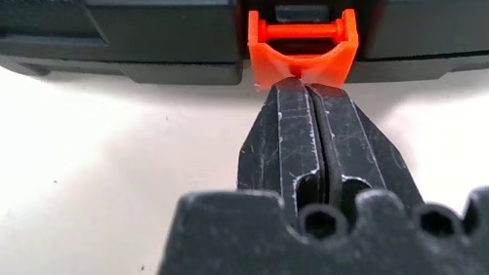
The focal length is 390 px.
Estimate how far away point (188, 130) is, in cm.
13.3
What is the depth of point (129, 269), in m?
0.12
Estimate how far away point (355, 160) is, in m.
0.06
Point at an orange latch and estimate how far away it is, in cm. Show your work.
Position in the image: (326, 68)
Opposite edges: (249, 49), (357, 47)
Apparent size = sqrt((357 - 249)**2 + (49 - 47)**2) = 108 px
Real size ~ 2.5 cm
Depth = focal length * real size / apparent size = 390 * 2.5 / 108 = 9.0 cm
